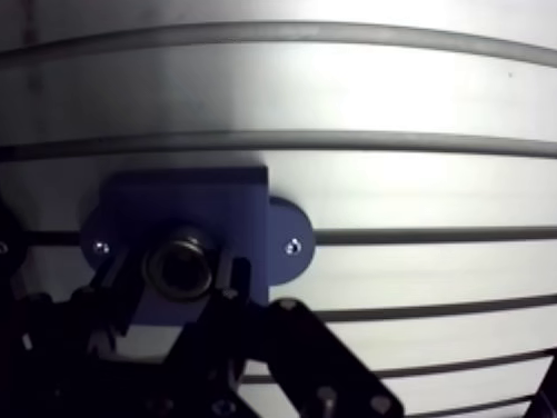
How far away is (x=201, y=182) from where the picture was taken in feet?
0.584

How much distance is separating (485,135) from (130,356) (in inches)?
9.40

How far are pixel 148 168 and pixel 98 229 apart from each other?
0.130 feet

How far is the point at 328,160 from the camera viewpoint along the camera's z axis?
19.9 centimetres

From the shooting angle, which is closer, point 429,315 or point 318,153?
point 318,153

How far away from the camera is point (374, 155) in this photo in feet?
0.651

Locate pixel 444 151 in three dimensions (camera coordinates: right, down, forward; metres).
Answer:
(0.083, -0.029, 0.201)

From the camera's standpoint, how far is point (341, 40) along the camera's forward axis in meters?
0.181

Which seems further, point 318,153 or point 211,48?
point 318,153

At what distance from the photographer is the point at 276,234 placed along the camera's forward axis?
0.197 m

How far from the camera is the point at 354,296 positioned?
0.228m

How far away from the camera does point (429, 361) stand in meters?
0.252

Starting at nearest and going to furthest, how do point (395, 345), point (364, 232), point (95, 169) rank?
point (95, 169) < point (364, 232) < point (395, 345)

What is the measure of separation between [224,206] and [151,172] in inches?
1.56

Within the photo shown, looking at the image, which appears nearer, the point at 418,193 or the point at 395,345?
the point at 418,193

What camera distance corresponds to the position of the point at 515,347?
9.95 inches

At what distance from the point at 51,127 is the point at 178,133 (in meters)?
0.065

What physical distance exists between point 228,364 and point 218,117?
11.8cm

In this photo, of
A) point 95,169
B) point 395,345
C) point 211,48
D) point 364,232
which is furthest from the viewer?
point 395,345

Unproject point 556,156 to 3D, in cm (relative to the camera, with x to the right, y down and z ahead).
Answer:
(15.8, -3.1, 20.3)

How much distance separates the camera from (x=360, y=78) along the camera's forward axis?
0.601ft

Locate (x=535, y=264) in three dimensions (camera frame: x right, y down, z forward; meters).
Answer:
(0.159, 0.033, 0.227)

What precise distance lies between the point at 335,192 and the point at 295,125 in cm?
3.9
